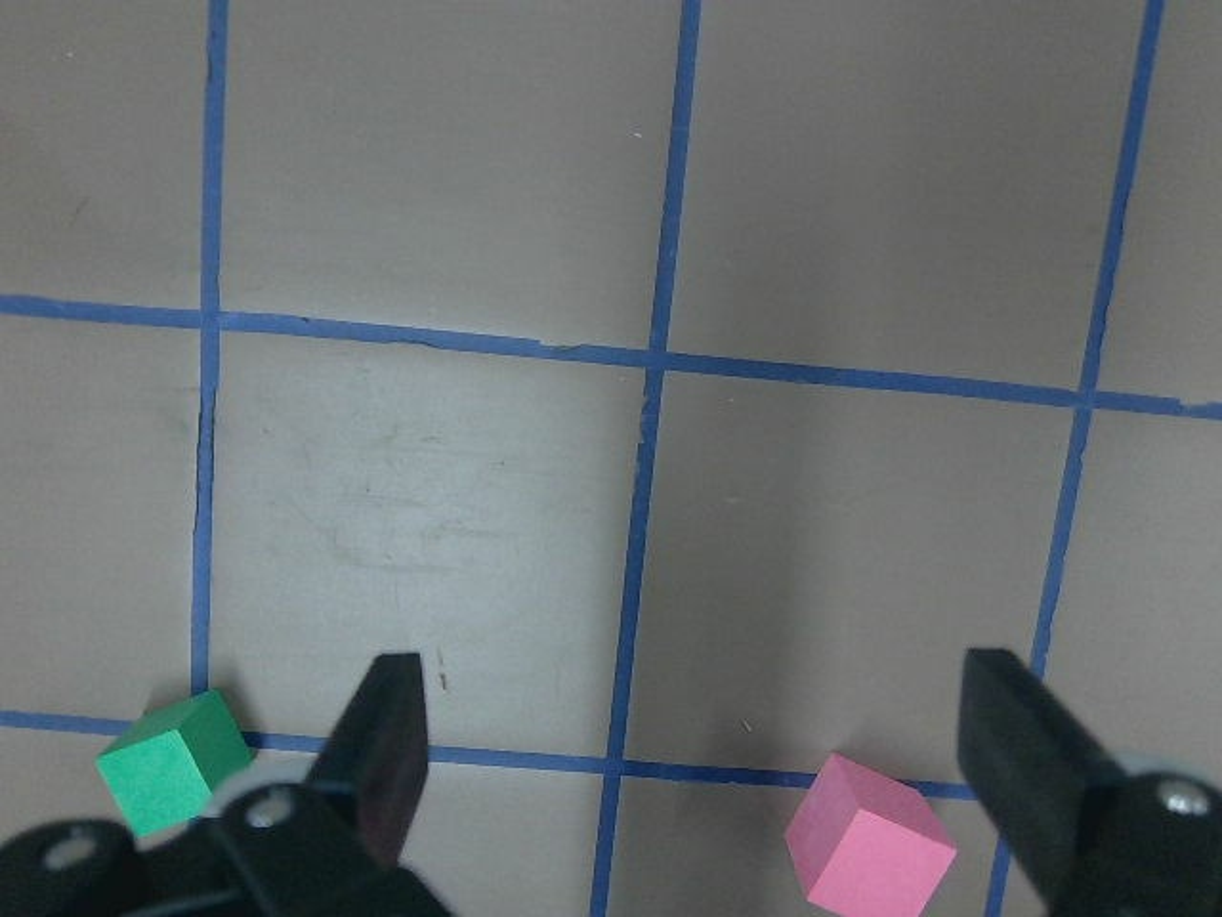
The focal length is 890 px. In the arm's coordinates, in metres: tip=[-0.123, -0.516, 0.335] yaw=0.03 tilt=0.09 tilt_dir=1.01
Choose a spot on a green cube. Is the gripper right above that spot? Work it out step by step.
Green cube: pixel (163, 768)
Spot straight below the gripper: (632, 446)
Gap right in the image ≈ -0.245 m
Gap up in the image ≈ -0.156 m
Image right, in the arm's axes = (cos(yaw), sin(yaw)) = (cos(0.03), sin(0.03)) = (1.000, 0.030)
Image up, in the arm's axes = (-sin(yaw), cos(yaw)) = (-0.030, 1.000)
Move = gap right × image right + gap up × image up = -0.245 × (1.000, 0.030) + (-0.156) × (-0.030, 1.000) = (-0.240, -0.163) m
Goal = tip + move = (-0.123, -0.516) + (-0.240, -0.163) = (-0.363, -0.679) m
Length of the move = √((-0.240)² + (-0.163)²) = 0.290 m
Lined up (within 0.02 m)? 0.290 ≥ 0.02, so no
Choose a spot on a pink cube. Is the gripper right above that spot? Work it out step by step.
Pink cube: pixel (871, 851)
Spot straight below the gripper: (632, 446)
Gap right in the image ≈ 0.121 m
Gap up in the image ≈ -0.212 m
Image right, in the arm's axes = (cos(yaw), sin(yaw)) = (cos(0.03), sin(0.03)) = (1.000, 0.030)
Image up, in the arm's axes = (-sin(yaw), cos(yaw)) = (-0.030, 1.000)
Move = gap right × image right + gap up × image up = 0.121 × (1.000, 0.030) + (-0.212) × (-0.030, 1.000) = (0.127, -0.208) m
Goal = tip + move = (-0.123, -0.516) + (0.127, -0.208) = (0.004, -0.724) m
Length of the move = √(0.127² + (-0.208)²) = 0.244 m
Lined up (within 0.02 m)? 0.244 ≥ 0.02, so no
